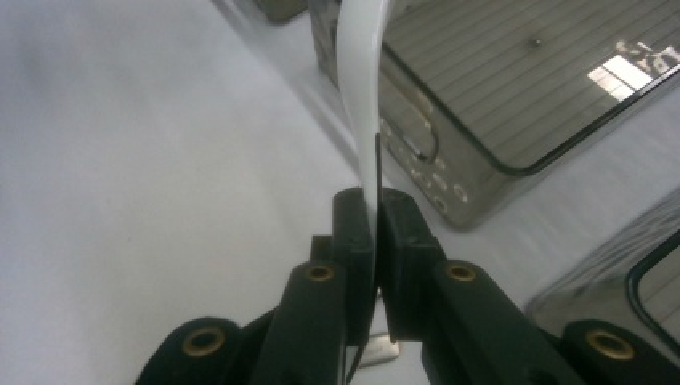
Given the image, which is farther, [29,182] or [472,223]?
[29,182]

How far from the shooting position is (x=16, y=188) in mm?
215

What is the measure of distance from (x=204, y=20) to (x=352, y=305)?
0.873 feet

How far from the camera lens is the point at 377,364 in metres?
0.166

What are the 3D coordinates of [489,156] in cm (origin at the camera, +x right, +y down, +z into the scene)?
(5.3, -1.3, 12.2)

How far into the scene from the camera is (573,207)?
0.626ft

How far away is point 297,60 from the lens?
0.795ft

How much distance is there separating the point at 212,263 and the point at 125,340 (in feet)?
0.183

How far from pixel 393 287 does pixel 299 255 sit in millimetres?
121

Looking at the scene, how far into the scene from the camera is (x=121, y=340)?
0.581 ft

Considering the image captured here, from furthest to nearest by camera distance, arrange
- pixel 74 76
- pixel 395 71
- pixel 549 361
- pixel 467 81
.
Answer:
pixel 74 76
pixel 467 81
pixel 395 71
pixel 549 361

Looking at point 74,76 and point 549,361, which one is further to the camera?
point 74,76

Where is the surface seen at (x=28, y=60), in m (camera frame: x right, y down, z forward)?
(-0.231, -0.098, 0.257)

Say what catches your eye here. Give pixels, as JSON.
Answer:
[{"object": "thin white handle", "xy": [358, 97]}]

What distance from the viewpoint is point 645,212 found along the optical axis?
7.41 inches

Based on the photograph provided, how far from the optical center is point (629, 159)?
0.656ft

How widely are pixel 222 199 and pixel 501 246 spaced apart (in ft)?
0.518

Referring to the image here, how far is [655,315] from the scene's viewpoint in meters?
0.167
